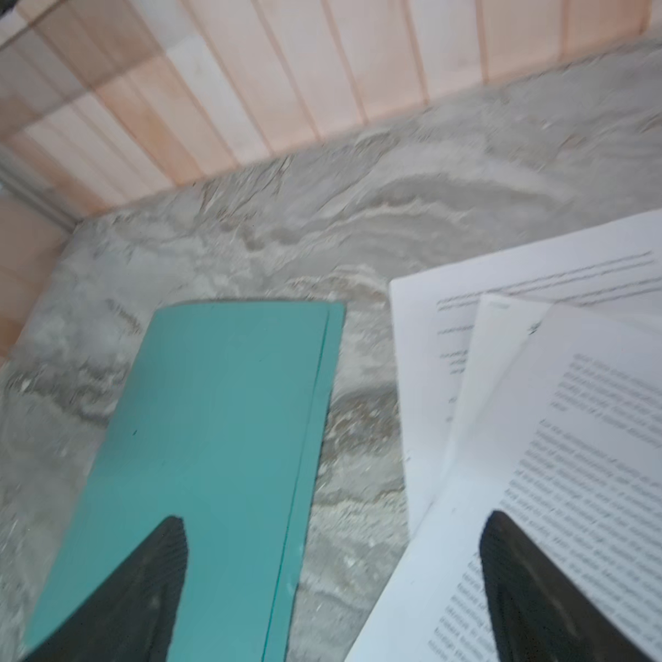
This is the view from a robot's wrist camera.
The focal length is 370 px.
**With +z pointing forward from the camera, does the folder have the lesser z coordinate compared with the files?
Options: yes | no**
no

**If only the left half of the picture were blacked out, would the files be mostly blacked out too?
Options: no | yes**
no

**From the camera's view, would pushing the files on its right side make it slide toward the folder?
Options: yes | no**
yes

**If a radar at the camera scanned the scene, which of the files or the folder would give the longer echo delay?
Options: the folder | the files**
the folder

